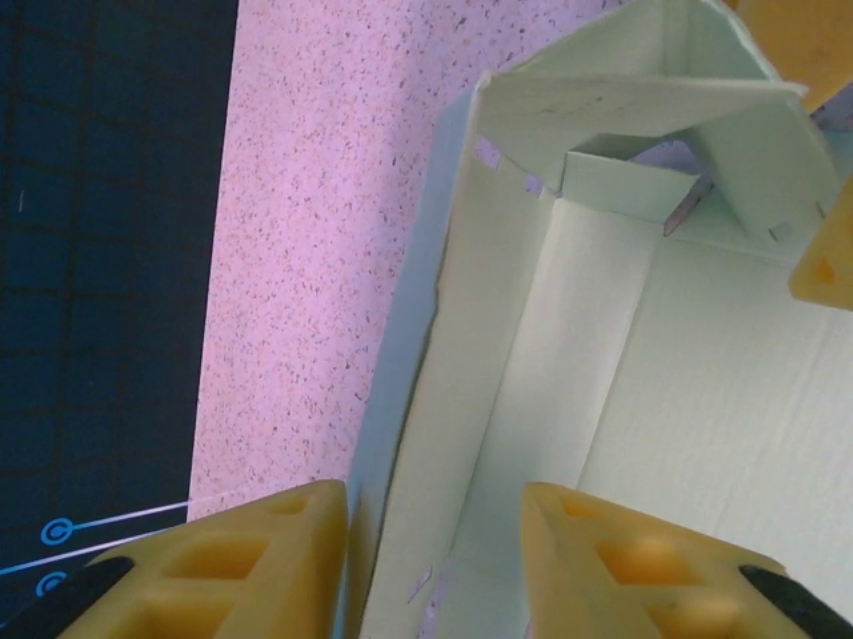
What's the approach-axis offset to the paper box at pixel 573,346 from the fingertips? Roughly 9.8 cm.
how much to nudge the hand left or right for the paper box at pixel 573,346 Roughly 5.1 cm to the right.
